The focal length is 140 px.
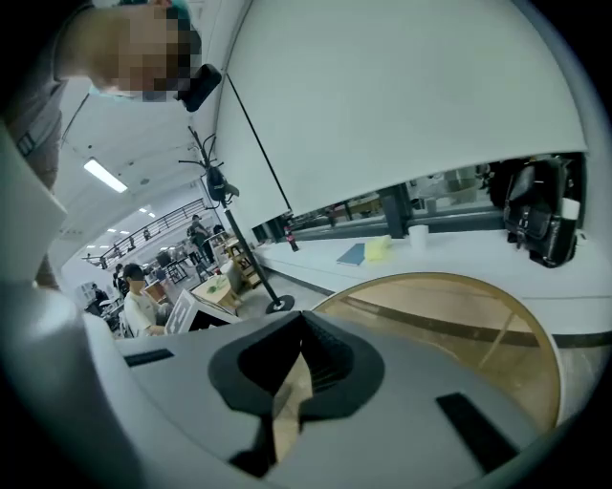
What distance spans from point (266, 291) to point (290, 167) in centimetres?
140.2

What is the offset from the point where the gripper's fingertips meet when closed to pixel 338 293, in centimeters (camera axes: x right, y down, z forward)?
(12.5, 11.5, 35.4)

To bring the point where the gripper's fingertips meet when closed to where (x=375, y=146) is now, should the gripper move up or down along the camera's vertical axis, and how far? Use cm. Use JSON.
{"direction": "up", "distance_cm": 47.8}

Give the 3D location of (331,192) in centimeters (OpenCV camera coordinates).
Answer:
(17.0, -31.4, 85.3)

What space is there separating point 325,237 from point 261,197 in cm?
91.1

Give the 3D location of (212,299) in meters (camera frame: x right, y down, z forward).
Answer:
(-0.635, 0.393, 0.876)

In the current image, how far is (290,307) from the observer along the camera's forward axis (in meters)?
1.206

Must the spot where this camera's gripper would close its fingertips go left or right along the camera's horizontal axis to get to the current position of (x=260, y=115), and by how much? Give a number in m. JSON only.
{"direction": "left", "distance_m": 0.347}

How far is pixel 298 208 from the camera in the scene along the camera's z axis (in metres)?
1.197

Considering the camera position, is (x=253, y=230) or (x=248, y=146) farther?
(x=253, y=230)

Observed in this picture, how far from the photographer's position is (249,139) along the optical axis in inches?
48.40

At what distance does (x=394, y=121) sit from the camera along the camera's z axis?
41.2cm

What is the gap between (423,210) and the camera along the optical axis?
76.3 centimetres

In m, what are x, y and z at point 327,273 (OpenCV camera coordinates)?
(0.164, 0.209, 0.975)

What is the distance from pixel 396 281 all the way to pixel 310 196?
0.807 meters

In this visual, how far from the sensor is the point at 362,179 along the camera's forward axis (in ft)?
2.152

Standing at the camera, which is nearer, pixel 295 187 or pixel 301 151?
pixel 301 151

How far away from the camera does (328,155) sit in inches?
28.64

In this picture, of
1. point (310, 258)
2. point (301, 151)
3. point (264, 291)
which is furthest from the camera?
point (264, 291)

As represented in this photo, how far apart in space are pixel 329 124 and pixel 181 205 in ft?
16.023

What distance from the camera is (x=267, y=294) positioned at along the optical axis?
162.4cm

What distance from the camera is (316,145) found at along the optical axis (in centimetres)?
74.6

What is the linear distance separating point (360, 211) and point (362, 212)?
1.76 inches

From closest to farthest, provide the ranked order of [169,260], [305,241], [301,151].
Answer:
[301,151]
[305,241]
[169,260]

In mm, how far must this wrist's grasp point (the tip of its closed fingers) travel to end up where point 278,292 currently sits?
1566

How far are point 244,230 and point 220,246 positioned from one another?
139.0 cm

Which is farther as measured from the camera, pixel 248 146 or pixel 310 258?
pixel 248 146
